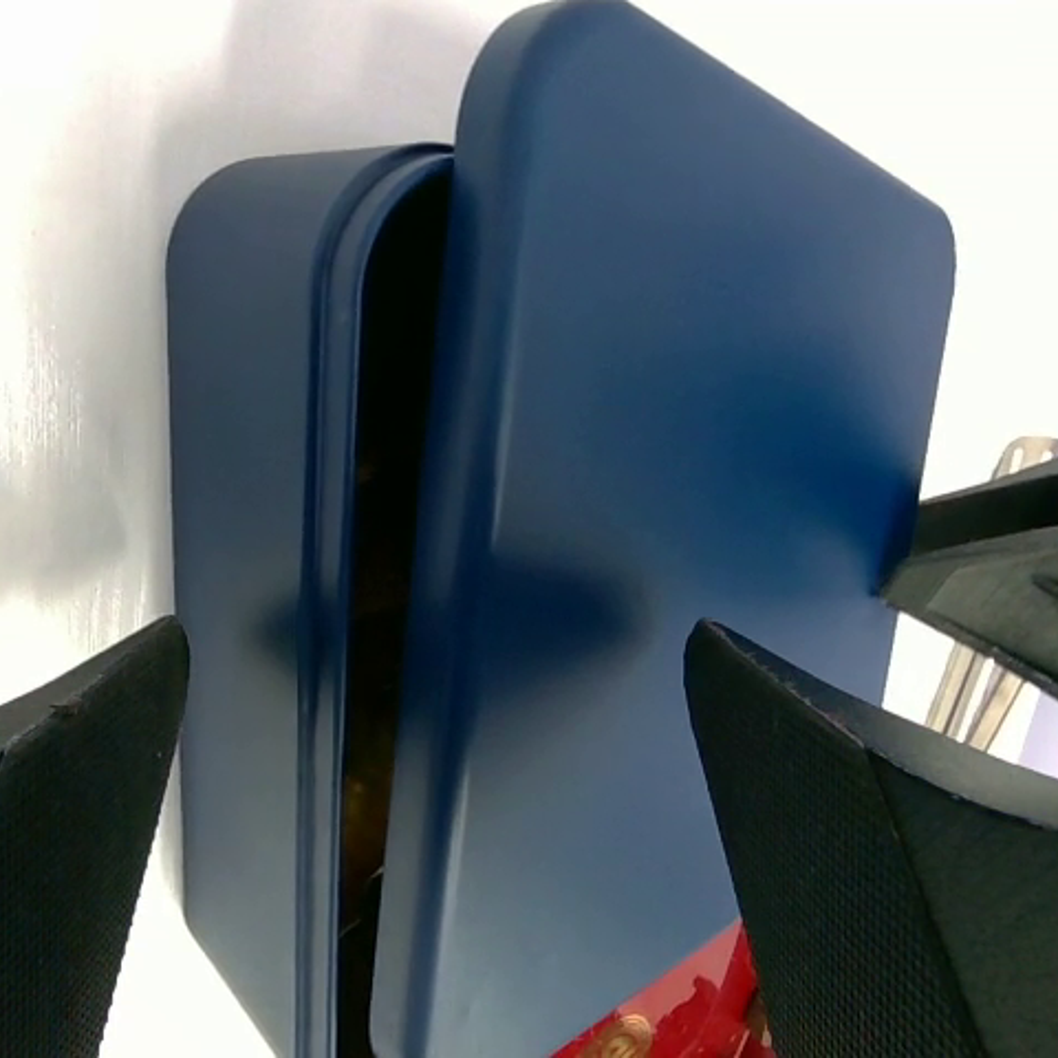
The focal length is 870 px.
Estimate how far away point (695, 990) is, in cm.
38.7
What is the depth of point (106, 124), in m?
0.142
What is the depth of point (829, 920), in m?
0.093
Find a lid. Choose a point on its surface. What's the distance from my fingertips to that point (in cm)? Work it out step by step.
Where the fingertips would meet: at (434, 640), depth: about 14.9 cm
Lid: at (699, 298), depth: about 14.3 cm
Forward = object depth - fingertip depth = 14.3 - 14.9 = -0.6 cm
Right of the fingertips: about 4.4 cm
Down from the fingertips: about -5.7 cm
Total distance = sqrt(forward^2 + right^2 + down^2) = sqrt((-0.6)^2 + 4.4^2 + (-5.7)^2) = 7.2 cm
